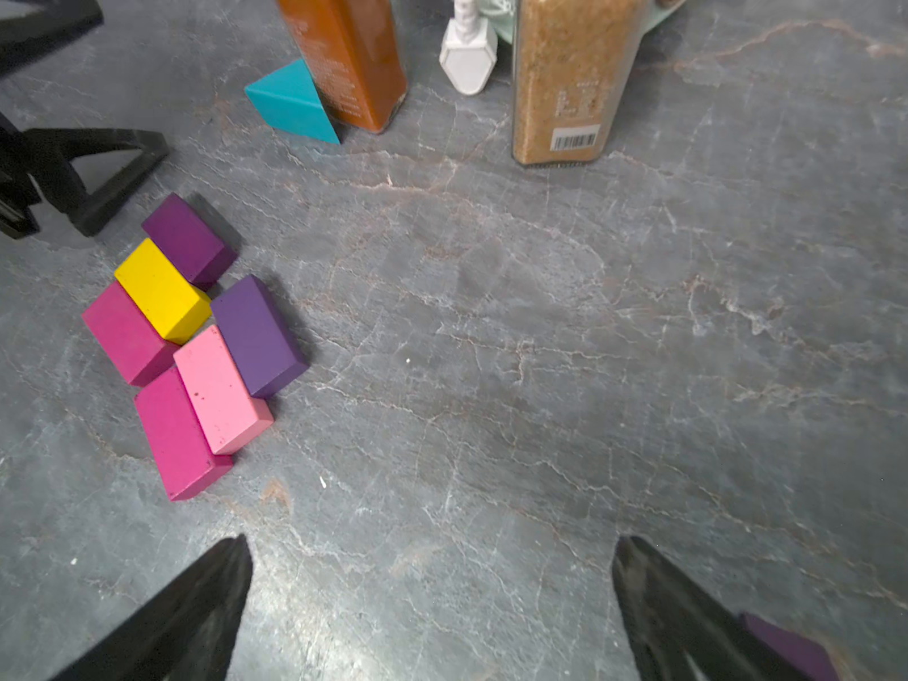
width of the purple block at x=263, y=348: 3.3 cm
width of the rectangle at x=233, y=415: 2.9 cm
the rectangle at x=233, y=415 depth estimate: 19.6 cm
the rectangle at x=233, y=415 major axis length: 6.4 cm
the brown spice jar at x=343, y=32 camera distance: 18.4 cm
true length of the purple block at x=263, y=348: 6.3 cm
